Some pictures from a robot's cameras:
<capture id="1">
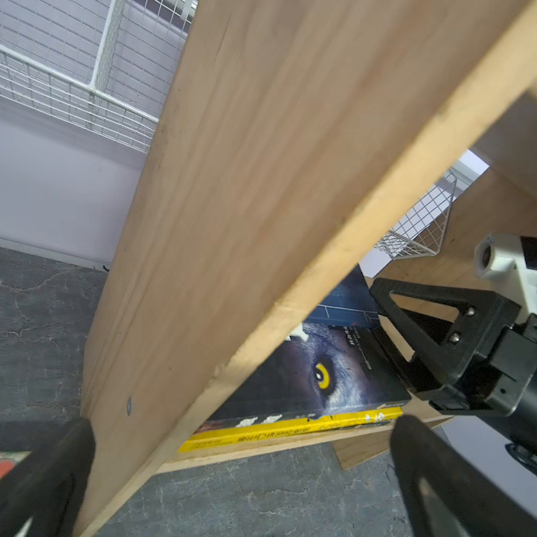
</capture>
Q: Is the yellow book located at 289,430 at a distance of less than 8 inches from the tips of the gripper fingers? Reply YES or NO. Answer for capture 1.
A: YES
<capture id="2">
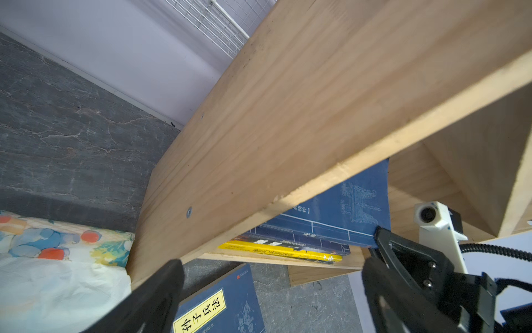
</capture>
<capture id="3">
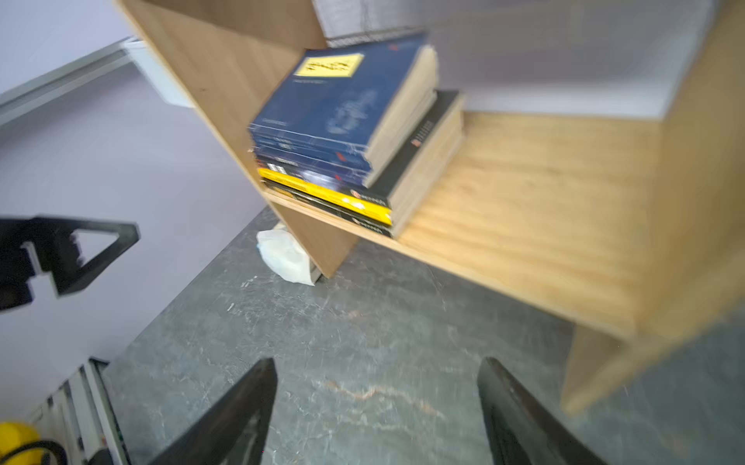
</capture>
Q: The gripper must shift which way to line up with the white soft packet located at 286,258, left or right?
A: Confirmed: left.
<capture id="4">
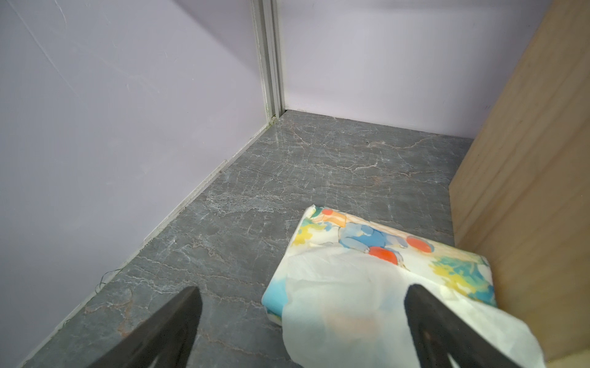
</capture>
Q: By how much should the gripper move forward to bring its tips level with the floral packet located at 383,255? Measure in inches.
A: About 1.8 inches along the axis.
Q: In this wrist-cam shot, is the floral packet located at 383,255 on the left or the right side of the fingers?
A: It's right for the floral packet located at 383,255.
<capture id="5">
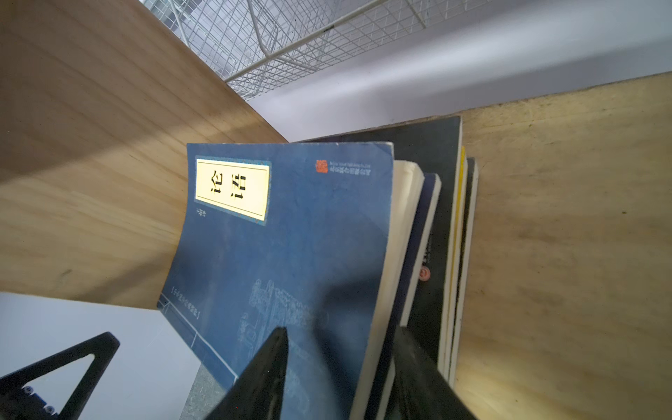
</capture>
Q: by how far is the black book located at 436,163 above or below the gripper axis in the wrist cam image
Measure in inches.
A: Around 1.9 inches up, I think.
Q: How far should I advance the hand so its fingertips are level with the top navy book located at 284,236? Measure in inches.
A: 1.5 inches forward.
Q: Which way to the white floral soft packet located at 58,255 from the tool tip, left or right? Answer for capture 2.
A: Left, that's it.
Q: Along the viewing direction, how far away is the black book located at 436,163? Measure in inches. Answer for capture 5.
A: Roughly 5.0 inches.
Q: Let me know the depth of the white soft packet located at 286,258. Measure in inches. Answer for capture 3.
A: The depth is 18.9 inches.
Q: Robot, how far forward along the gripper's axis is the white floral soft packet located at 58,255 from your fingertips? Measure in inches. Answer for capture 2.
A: Looks like 3.1 inches.
